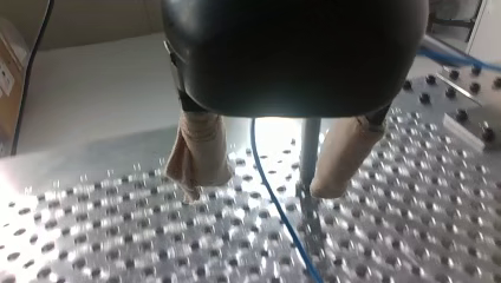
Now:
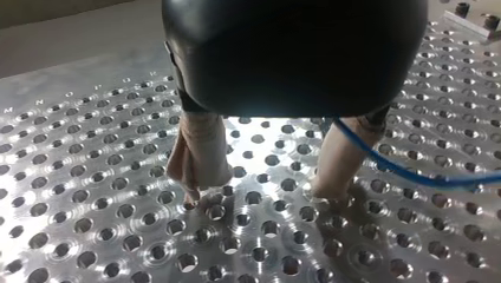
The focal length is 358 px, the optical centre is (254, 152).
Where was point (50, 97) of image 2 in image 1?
[66, 178]
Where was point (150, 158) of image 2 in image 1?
[144, 258]
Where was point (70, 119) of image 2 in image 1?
[80, 206]
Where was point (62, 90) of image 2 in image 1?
[78, 172]
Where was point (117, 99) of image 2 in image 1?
[125, 187]
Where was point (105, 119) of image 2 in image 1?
[111, 209]
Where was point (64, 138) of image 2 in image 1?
[72, 226]
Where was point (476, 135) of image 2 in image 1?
[453, 265]
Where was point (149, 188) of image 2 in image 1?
out of view
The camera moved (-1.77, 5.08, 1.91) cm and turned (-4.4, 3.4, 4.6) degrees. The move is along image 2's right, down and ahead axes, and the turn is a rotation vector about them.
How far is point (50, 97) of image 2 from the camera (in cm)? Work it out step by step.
Same point in image 1: (66, 178)
Lens distortion: small
Corrected for the turn = (66, 178) rotated by (4.4, -3.4, -4.6) degrees = (41, 167)
Disparity in y = 167 - 97 = 70 px
Pixels from centre = 167 - 152 = 15 px
Depth = (focal length * move down - pixels from centre * move ahead) / disparity = (358 * 5.08 - 15 * 1.91) / 70 = (1818.64 - 28.65) / 70 = 1789.99 / 70 = 25.6 cm
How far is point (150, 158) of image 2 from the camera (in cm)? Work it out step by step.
Same point in image 1: (144, 258)
Lens distortion: small
Corrected for the turn = (144, 258) rotated by (4.4, -3.4, -4.6) degrees = (131, 240)
Disparity in y = 240 - 158 = 82 px
Pixels from centre = 240 - 152 = 88 px
Depth = (focal length * move down - pixels from centre * move ahead) / disparity = (358 * 5.08 - 88 * 1.91) / 82 = (1818.64 - 168.08) / 82 = 1650.56 / 82 = 20.1 cm
